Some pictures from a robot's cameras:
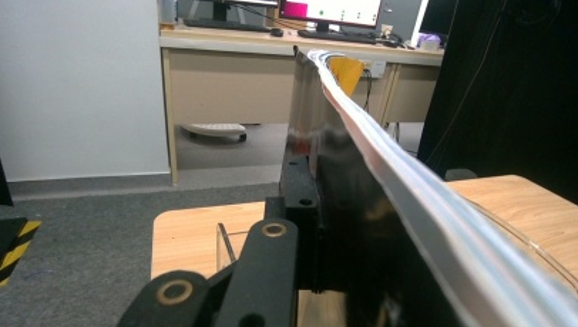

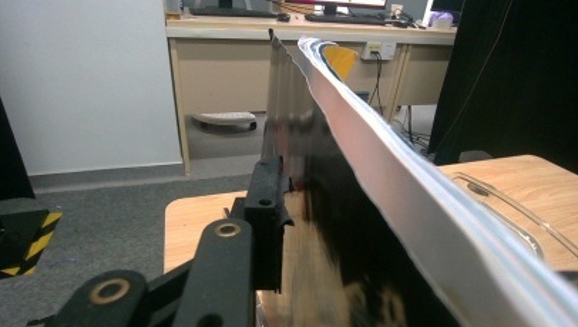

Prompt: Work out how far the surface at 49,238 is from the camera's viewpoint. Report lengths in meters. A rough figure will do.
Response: Looks like 1.2 meters.

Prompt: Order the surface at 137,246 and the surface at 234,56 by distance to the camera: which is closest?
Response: The surface at 137,246 sits closer.

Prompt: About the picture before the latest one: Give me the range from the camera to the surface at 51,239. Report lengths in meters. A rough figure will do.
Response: It's about 1.2 meters away.

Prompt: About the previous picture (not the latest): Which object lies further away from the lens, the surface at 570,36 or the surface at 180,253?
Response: The surface at 570,36, I'd say.

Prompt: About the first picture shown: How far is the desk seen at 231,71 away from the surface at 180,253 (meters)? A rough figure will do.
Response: About 1.2 meters.

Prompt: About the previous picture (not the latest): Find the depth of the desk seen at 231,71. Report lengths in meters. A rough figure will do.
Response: 1.4 meters from the camera.

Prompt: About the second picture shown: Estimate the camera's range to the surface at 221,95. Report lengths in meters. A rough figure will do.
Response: Its depth is about 1.5 meters.

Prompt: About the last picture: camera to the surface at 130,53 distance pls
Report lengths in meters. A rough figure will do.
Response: About 1.3 meters.

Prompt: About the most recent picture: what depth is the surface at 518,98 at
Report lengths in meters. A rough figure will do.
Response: 1.5 meters, roughly.

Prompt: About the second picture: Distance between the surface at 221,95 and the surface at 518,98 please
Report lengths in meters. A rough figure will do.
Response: It's about 1.5 meters.

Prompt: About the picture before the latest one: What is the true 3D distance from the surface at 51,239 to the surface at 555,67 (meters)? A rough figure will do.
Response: Straight line: 2.2 meters.

